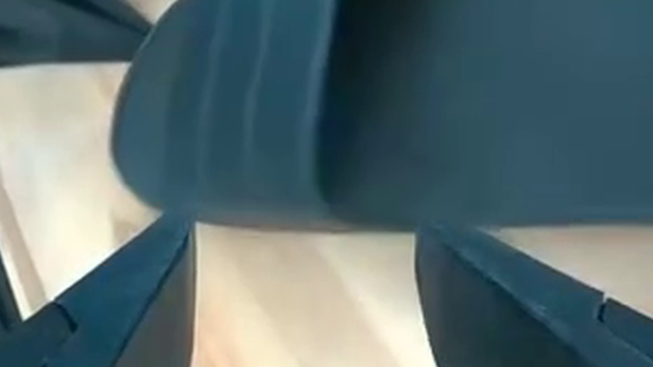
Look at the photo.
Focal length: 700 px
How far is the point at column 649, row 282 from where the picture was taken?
Roughly 17.0 centimetres.

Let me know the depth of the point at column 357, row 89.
Somewhere near 18.3 centimetres.

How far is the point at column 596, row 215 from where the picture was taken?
Looks like 15.7 centimetres.

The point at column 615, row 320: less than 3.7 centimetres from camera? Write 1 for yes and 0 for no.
0

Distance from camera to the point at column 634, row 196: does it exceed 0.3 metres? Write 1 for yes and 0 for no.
0

